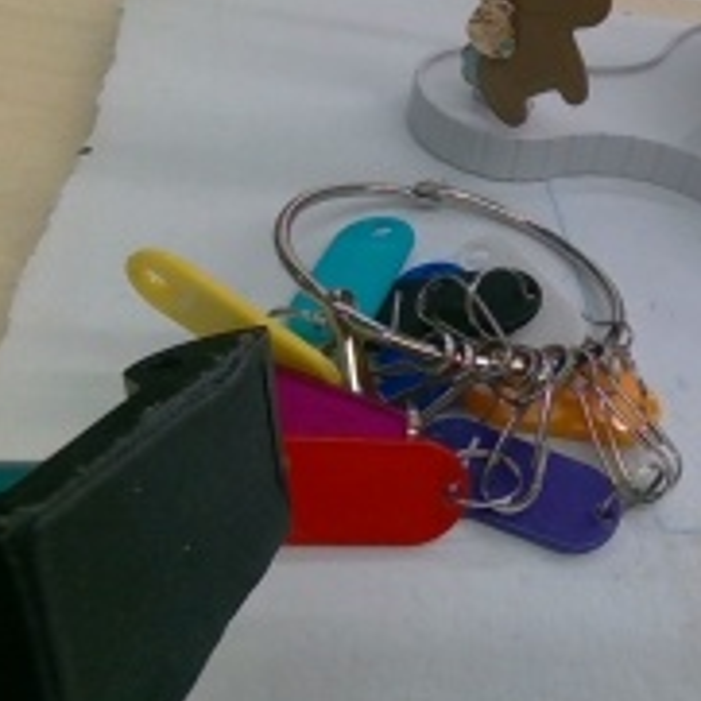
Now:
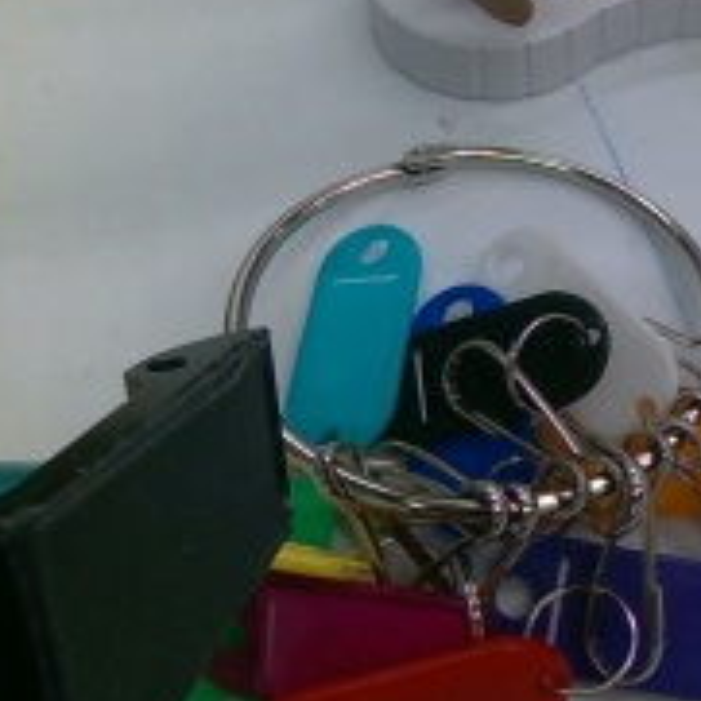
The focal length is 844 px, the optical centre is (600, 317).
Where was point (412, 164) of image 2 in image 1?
[420, 189]
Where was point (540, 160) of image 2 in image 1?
[510, 213]
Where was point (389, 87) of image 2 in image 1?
[412, 151]
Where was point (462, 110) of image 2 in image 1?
[461, 176]
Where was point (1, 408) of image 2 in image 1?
[73, 258]
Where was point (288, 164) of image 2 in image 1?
[329, 175]
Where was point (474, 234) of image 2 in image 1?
[453, 244]
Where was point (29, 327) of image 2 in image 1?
[108, 217]
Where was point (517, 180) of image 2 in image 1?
[491, 222]
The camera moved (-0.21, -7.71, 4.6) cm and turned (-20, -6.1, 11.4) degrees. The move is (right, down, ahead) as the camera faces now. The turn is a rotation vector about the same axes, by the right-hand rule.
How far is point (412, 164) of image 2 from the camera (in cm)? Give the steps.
In image 1: (420, 189)
Lens distortion: small
Corrected for the turn = (420, 189) rotated by (20, 6.1, -11.4) degrees = (442, -100)
Shift in y = -100 - 164 = -264 px
Pixels from centre = -100 - 317 = -417 px
Depth = (focal length * move down - pixels from centre * move ahead) / shift = (844 * (-7.71) - (-417) * 4.6) / (-264) = (-6507.24 - (-1918.2)) / (-264) = -4589.04 / (-264) = 17.4 cm
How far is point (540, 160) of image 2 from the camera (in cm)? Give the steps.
In image 1: (510, 213)
Lens distortion: small
Corrected for the turn = (510, 213) rotated by (20, 6.1, -11.4) degrees = (543, -96)
Shift in y = -96 - 160 = -256 px
Pixels from centre = -96 - 317 = -413 px
Depth = (focal length * move down - pixels from centre * move ahead) / shift = (844 * (-7.71) - (-413) * 4.6) / (-256) = (-6507.24 - (-1899.8)) / (-256) = -4607.44 / (-256) = 18.0 cm
